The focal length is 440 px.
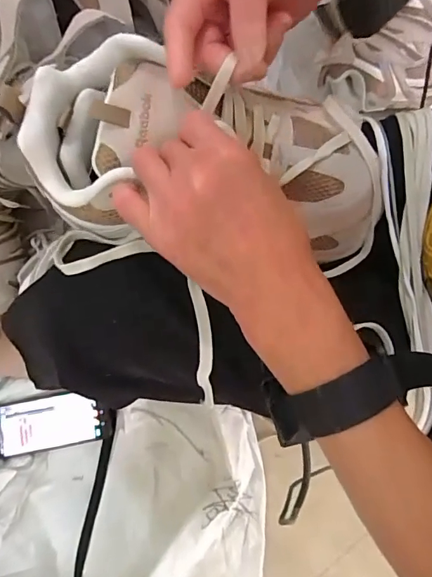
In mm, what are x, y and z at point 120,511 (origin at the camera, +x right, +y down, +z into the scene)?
(-135, 313, 651)

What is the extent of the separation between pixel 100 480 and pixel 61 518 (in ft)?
0.240

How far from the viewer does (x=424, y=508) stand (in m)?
0.197

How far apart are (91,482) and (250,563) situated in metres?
0.252

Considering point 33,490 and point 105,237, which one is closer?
point 105,237

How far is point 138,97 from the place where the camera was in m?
0.273

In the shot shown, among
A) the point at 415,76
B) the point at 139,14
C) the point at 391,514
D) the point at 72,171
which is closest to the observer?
the point at 391,514

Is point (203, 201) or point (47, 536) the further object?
point (47, 536)

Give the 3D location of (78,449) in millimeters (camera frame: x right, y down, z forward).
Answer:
(-201, 233, 668)

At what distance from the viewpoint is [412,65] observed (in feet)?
2.017

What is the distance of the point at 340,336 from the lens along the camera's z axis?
216 millimetres

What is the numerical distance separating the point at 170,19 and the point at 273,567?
27.04 inches

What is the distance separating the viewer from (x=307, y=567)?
2.154 feet

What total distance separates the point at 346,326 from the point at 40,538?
2.075 ft

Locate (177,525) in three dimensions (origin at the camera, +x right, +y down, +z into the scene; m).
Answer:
(-0.053, 0.324, 0.635)

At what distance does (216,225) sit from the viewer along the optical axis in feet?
0.711

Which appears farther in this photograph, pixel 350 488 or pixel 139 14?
pixel 139 14

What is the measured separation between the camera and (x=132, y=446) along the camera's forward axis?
2.168 feet

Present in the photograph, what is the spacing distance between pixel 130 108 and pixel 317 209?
0.149m

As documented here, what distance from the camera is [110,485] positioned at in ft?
2.168

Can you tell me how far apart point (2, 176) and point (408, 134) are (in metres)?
0.446

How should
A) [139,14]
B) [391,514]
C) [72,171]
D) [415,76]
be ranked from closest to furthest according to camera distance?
[391,514] → [72,171] → [139,14] → [415,76]

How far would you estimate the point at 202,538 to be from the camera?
598 millimetres
